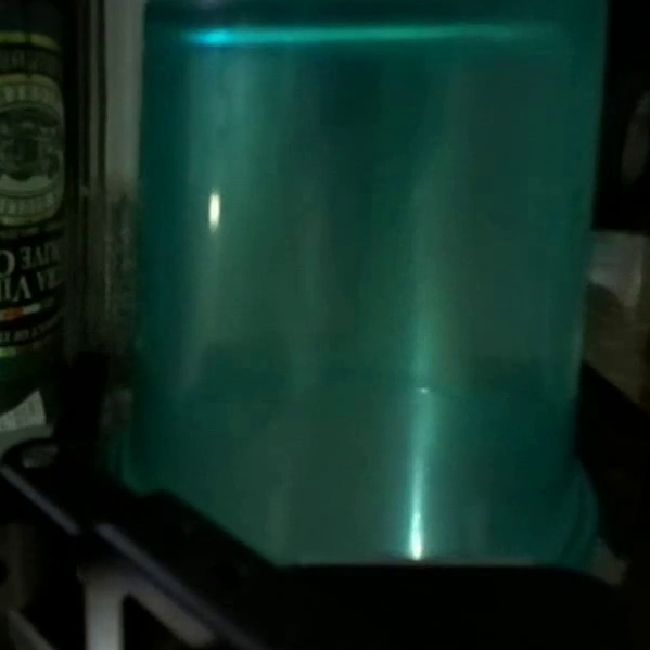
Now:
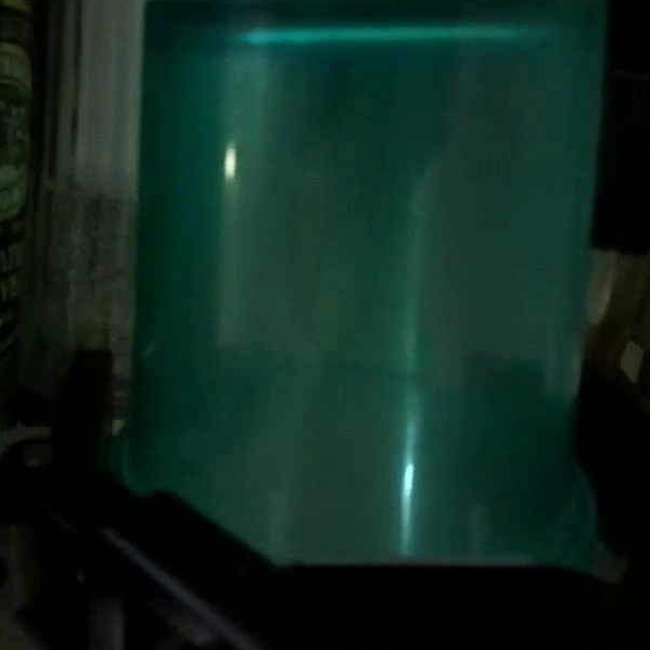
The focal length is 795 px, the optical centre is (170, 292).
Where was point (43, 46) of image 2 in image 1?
[73, 74]
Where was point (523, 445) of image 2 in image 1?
moved
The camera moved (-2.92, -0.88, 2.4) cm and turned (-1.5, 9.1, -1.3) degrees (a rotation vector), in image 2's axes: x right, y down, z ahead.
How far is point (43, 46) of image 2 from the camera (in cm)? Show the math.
Same point in image 1: (73, 74)
Lens distortion: small
Without the rotation = (73, 74) rotated by (1.5, -9.1, 1.3) degrees = (-55, 40)
Disparity in x = -55 - 43 = -98 px
Pixels from centre = -55 - 170 = -225 px
Depth = (focal length * move right - pixels from centre * move ahead) / disparity = (795 * (-2.92) - (-225) * 2.4) / (-98) = (-2321.4 - (-540)) / (-98) = -1781.4 / (-98) = 18.2 cm
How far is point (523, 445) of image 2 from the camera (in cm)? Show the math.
Same point in image 1: it moved, so can't triangulate
Estimated depth ~ 14.0 cm
